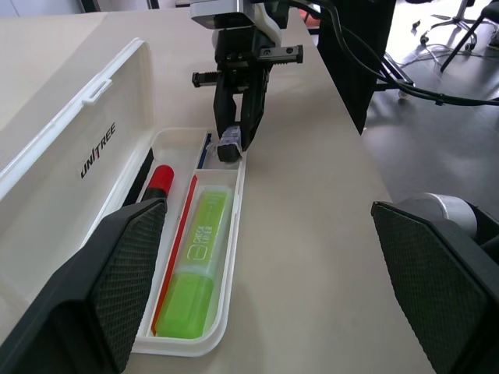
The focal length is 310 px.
Input: How wide is the green marker, so I know how far to open the claw? Roughly is fine. Use a full sentence.
Output: A gripper closing on the green marker needs an opening of about 25 mm.
Input: camera to the pencil case distance pls
Roughly is fine. Use a full sentence.
Output: The camera depth at the pencil case is 194 mm.
Input: depth of the green marker
Roughly is fine. Use a full sentence.
Output: The green marker has a depth from the camera of 196 mm.
